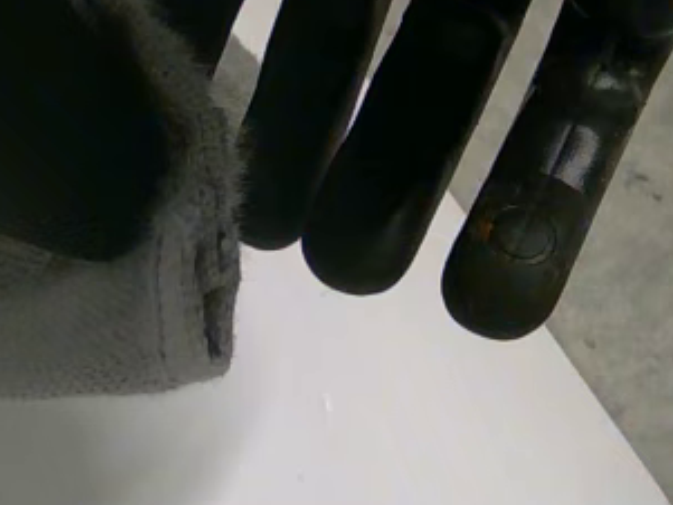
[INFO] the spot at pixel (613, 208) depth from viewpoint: 630 mm
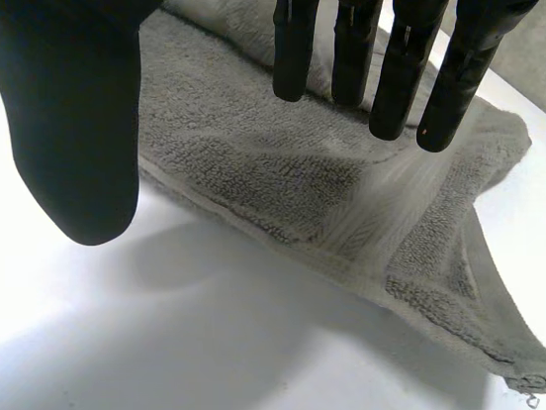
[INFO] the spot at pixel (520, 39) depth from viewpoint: 590 mm
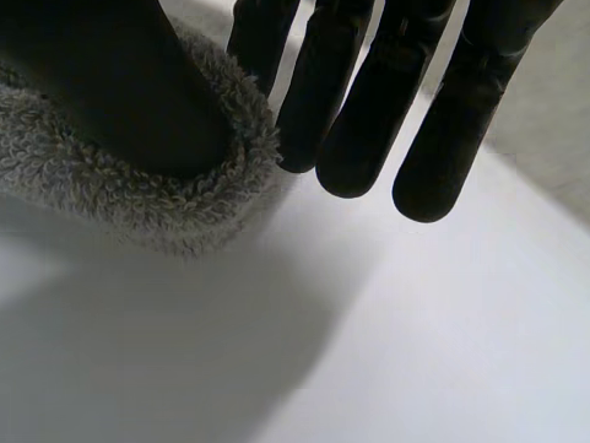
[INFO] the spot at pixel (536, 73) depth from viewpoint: 544 mm
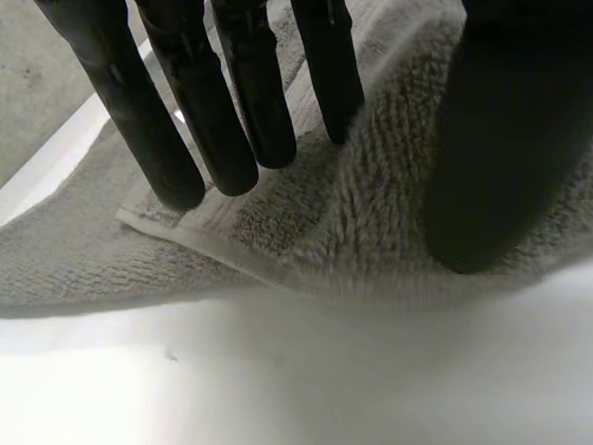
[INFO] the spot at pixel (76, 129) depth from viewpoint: 627 mm
